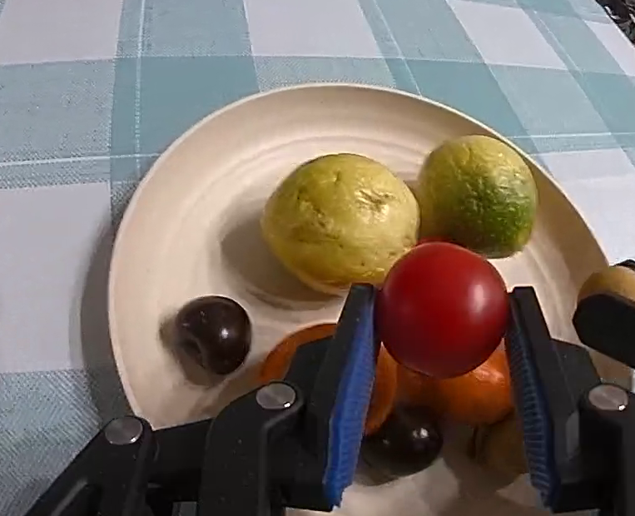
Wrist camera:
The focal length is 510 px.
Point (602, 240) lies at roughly 28 cm from the camera.
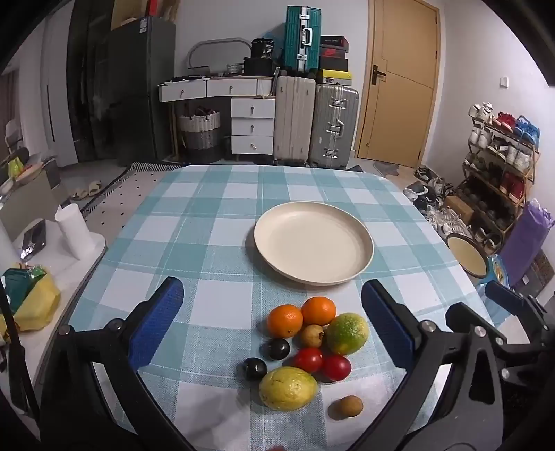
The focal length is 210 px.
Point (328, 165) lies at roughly 203 cm from the camera.
